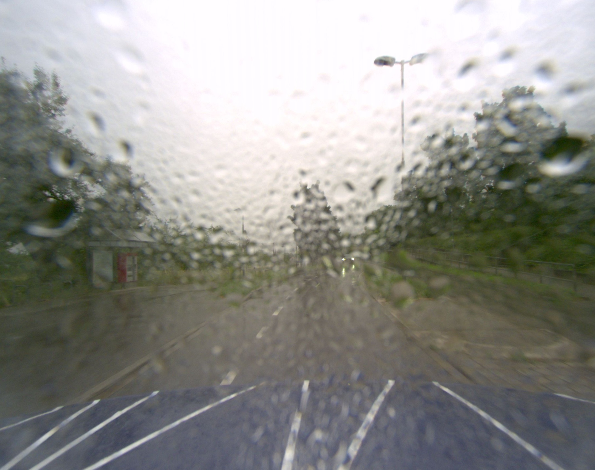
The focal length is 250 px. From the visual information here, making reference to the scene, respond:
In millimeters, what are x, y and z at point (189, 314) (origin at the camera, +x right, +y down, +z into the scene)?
(-3057, 2265, 7113)

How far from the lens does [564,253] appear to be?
425 inches

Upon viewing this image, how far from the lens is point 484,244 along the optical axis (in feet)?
57.8

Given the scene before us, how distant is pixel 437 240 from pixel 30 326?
102ft

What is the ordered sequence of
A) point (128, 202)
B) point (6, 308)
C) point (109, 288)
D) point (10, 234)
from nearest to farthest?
point (6, 308), point (10, 234), point (109, 288), point (128, 202)

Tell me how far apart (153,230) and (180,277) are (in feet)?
23.6

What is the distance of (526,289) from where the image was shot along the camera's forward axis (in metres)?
8.91

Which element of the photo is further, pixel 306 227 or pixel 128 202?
pixel 306 227

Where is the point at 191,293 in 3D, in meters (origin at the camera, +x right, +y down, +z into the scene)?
(-5.02, 2.81, 12.03)

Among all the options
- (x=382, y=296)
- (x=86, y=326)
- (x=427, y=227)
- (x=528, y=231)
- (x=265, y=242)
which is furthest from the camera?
(x=265, y=242)

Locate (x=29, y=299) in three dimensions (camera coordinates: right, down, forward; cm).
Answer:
(-995, 244, 962)

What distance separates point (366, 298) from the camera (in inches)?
329

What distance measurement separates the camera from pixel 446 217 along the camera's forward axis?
2771cm

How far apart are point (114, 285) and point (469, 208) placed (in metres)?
36.0

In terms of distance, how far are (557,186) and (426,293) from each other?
11.6 meters

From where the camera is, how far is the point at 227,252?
27670 mm

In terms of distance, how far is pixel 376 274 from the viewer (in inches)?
508

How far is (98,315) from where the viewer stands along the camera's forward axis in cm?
741

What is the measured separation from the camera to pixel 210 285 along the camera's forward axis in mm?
16421

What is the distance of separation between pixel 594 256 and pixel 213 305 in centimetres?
1483

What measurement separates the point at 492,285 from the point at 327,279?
7.82 meters

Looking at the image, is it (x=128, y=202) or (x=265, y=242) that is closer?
(x=128, y=202)

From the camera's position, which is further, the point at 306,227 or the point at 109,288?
the point at 306,227
